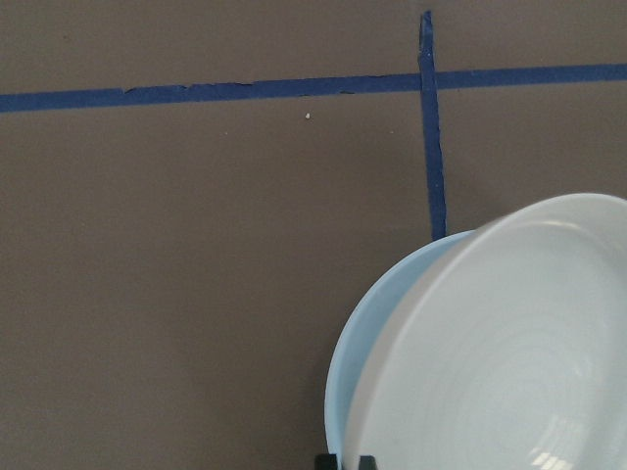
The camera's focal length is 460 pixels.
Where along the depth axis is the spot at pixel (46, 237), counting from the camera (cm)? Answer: 24.5 centimetres or so.
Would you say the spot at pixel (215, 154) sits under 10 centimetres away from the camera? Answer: No
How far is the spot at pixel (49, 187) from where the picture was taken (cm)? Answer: 24.5 centimetres.
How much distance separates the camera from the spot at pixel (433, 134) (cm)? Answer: About 25.9 centimetres from the camera.
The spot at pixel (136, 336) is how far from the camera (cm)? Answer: Its depth is about 24.8 centimetres.
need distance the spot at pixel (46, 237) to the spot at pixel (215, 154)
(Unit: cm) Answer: About 10.0 centimetres apart.
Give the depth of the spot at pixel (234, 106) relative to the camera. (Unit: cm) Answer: It's 25.2 centimetres away.
